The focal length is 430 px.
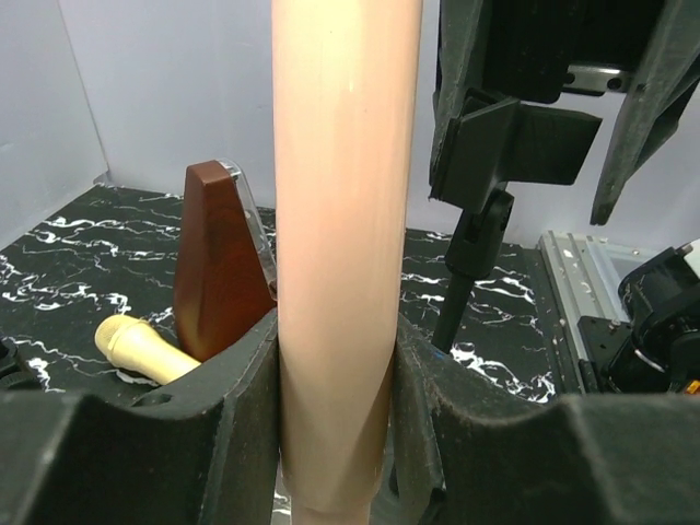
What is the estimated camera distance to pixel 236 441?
72mm

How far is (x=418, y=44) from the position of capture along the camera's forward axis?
0.09 metres

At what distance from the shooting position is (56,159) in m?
0.65

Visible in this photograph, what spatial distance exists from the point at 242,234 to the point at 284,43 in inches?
11.40

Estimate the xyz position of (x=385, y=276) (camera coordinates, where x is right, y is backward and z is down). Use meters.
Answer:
(0.010, -0.102, 0.002)

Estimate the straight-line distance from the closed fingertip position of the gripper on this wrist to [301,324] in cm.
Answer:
4.7

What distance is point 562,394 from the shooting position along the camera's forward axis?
43.4 centimetres

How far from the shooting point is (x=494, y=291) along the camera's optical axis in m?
0.55

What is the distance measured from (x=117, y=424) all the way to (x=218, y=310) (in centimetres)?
35.8

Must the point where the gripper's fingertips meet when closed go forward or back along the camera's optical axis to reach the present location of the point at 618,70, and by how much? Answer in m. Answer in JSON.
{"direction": "forward", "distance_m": 0.047}

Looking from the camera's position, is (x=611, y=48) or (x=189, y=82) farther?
(x=189, y=82)

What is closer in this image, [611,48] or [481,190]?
[481,190]

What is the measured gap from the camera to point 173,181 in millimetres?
733

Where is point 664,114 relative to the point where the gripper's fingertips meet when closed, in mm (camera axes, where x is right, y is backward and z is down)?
(140, -32, -83)

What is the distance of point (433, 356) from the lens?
0.323 ft

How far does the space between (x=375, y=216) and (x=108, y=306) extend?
492 millimetres

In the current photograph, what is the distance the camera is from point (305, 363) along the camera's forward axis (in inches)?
4.16

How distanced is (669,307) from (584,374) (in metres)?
0.14

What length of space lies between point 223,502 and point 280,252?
55 mm

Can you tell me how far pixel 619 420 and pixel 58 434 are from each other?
43mm

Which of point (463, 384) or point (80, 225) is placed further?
point (80, 225)

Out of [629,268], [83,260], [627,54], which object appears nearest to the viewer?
[627,54]

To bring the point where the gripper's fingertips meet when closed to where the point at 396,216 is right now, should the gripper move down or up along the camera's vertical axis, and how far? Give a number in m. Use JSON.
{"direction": "up", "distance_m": 0.030}

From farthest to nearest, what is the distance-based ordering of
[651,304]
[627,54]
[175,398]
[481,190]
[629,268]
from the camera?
[629,268]
[651,304]
[627,54]
[481,190]
[175,398]

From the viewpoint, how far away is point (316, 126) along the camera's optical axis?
0.09 meters

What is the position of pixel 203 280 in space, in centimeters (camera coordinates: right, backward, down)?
(-11.9, -36.9, 1.2)

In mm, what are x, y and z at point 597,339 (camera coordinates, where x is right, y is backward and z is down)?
(292, -484, 84)
